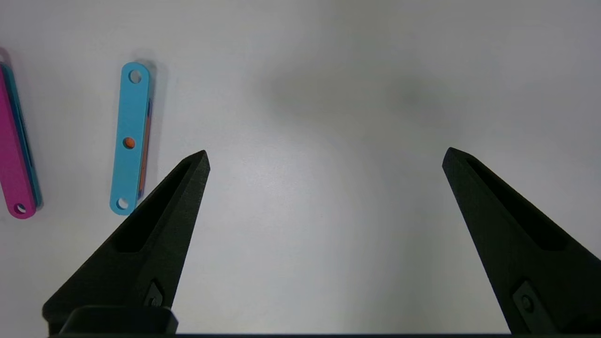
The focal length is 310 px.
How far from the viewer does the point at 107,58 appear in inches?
9.03

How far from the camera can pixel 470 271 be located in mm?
276

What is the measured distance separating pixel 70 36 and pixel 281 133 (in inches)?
6.77

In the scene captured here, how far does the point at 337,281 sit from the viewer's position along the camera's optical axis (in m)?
0.274

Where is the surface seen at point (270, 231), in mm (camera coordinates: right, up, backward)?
(-28, -50, -263)

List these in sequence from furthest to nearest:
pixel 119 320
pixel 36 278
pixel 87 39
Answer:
pixel 36 278 > pixel 87 39 > pixel 119 320

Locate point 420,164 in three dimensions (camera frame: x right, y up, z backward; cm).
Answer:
(9.8, 0.7, -25.4)

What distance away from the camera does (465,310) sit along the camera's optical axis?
284 millimetres

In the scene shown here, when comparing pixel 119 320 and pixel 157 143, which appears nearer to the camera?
pixel 119 320

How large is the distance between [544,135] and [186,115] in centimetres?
29.2

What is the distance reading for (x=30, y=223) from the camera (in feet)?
0.849

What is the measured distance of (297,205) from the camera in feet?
0.849

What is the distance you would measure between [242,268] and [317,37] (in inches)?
7.93

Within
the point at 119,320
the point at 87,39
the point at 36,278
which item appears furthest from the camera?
the point at 36,278

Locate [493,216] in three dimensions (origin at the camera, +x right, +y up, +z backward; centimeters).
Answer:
(5.5, -1.3, -8.8)

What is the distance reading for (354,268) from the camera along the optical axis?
27.2cm

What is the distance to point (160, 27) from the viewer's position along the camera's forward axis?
8.87 inches

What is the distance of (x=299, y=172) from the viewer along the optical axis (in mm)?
253

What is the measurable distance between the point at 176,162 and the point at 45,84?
4.43 inches

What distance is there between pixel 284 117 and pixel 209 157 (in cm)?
6.9

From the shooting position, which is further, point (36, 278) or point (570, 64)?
point (36, 278)

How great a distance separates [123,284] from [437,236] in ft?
0.841

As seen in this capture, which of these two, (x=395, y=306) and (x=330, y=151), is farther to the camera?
(x=395, y=306)
